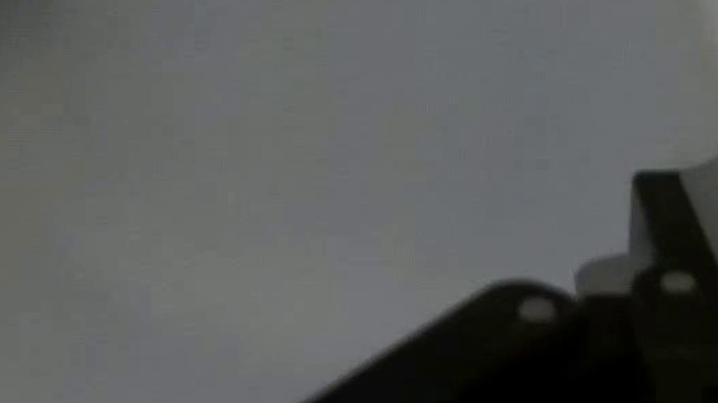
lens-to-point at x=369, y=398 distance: 10cm
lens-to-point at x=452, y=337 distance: 11cm
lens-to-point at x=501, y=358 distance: 11cm
